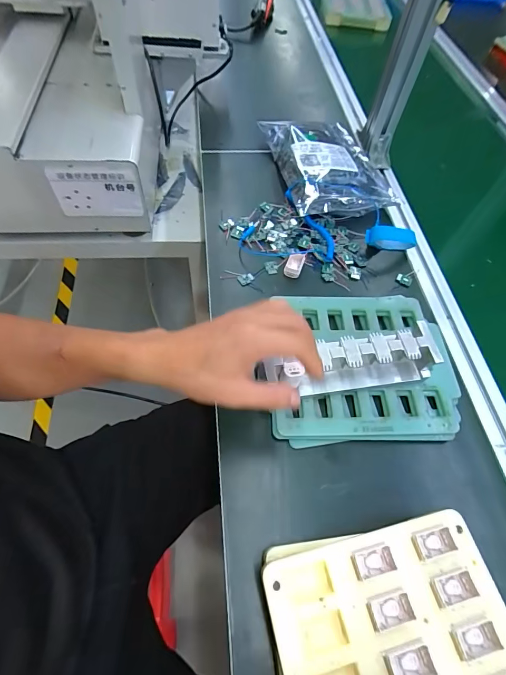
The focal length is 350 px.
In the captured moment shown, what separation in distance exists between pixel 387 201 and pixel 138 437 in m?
0.518

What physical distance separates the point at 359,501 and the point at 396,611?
93 mm

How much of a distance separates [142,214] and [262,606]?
53.5cm

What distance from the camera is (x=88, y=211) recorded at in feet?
1.819

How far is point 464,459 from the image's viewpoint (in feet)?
1.244

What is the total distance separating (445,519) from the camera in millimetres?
304

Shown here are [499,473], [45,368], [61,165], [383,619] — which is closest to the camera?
[383,619]

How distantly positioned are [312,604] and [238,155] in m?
0.652

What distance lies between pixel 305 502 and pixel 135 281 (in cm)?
120.4

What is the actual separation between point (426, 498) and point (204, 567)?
793 millimetres

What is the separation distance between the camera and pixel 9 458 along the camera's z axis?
35.6 centimetres

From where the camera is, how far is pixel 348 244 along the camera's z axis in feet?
1.734

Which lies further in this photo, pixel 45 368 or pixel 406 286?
pixel 406 286

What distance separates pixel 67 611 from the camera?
0.326m

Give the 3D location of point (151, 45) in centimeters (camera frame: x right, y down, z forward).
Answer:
(-18.0, -51.7, 62.6)

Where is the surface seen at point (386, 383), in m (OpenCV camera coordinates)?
(0.150, 0.051, 0.396)

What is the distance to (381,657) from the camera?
10.08 inches

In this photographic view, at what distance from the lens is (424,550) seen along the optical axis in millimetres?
297

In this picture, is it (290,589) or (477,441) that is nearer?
(290,589)

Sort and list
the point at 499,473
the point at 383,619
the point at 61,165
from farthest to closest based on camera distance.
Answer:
the point at 61,165 > the point at 499,473 > the point at 383,619

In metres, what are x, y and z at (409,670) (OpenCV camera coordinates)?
(0.114, 0.241, 0.257)

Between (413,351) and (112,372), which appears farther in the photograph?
(413,351)

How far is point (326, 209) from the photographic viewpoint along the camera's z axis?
1.744 ft
